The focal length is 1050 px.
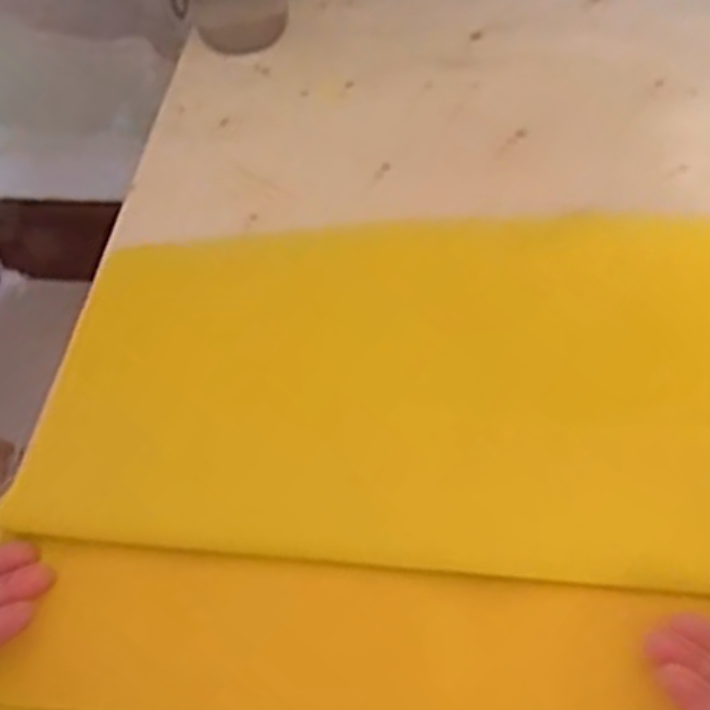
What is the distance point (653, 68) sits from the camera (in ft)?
2.551

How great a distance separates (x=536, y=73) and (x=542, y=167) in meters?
0.098

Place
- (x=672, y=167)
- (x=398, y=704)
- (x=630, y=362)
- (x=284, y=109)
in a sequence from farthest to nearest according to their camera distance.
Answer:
1. (x=284, y=109)
2. (x=672, y=167)
3. (x=630, y=362)
4. (x=398, y=704)

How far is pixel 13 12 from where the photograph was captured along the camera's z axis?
103.7cm

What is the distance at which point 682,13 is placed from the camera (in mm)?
826

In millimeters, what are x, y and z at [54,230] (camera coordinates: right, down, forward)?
(-357, -147, 1250)

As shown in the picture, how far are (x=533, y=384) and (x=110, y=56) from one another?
0.726 meters

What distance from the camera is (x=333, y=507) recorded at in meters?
0.476

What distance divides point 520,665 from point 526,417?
0.115 metres

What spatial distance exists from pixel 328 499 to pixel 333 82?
420 mm

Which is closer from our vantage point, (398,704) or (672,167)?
(398,704)

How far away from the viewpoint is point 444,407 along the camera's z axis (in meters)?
0.493

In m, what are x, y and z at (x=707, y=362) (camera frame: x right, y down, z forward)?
(0.168, 0.004, 0.504)

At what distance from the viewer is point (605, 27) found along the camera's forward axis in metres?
0.817

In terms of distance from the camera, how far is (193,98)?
79.5 cm

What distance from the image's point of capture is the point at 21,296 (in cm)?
126.9

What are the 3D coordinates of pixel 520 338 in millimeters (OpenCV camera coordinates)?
(80, -7, 513)

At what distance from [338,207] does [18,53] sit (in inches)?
20.90

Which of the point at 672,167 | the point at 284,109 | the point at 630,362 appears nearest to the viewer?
the point at 630,362

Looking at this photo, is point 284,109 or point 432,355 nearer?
point 432,355

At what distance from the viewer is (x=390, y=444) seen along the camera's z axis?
48.4 cm

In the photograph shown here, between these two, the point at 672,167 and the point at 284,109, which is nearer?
the point at 672,167

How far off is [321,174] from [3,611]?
39.9cm
